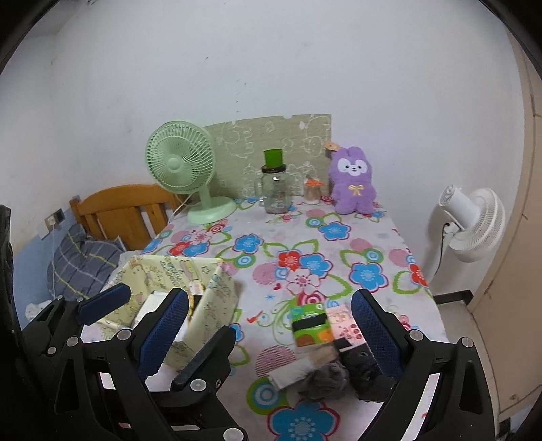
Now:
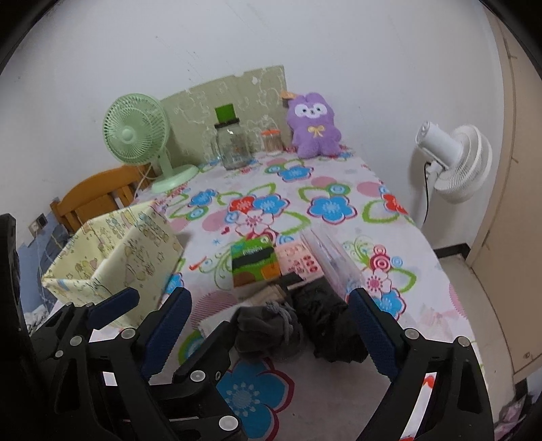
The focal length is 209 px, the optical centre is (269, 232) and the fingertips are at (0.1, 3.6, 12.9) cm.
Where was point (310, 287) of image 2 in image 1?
[356, 350]
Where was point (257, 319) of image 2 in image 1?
[329, 378]
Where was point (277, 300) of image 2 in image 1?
[334, 360]
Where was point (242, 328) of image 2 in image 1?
[319, 384]
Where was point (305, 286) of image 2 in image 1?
[352, 349]
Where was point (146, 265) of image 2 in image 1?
[217, 321]
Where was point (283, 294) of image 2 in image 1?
[336, 354]
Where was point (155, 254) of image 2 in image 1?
[222, 310]
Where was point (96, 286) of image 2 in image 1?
[182, 348]
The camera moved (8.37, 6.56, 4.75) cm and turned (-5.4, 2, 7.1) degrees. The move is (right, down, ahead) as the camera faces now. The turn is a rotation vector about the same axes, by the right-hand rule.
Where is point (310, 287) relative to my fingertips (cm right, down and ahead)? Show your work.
In image 1: (356, 350)
Lens distortion: too large to triangulate
Depth by eye ≈ 19.6 cm
Right of the camera ≈ 4.0 cm
Down from the camera ≈ 5.3 cm
Offset = (right, down, depth) − fingertips = (4.0, 5.3, 19.6) − (0.1, 3.6, 12.9) = (3.9, 1.7, 6.7) cm
Would closing now pinch that exact spot? no
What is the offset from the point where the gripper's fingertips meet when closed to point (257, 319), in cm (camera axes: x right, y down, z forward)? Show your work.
In image 1: (329, 378)
Lens distortion: too large to triangulate
Depth by eye ≈ 14.6 cm
Right of the camera ≈ -0.8 cm
Down from the camera ≈ 6.5 cm
Offset = (right, down, depth) − fingertips = (-0.8, 6.5, 14.6) − (0.1, 3.6, 12.9) = (-0.9, 2.9, 1.7) cm
Would closing now pinch that exact spot? no
